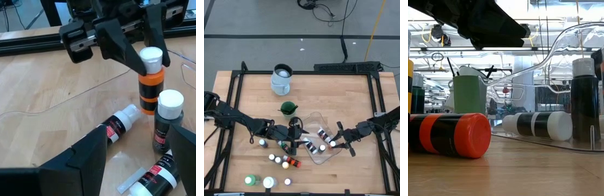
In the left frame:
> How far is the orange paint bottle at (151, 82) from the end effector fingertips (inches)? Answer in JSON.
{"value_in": 3.7}
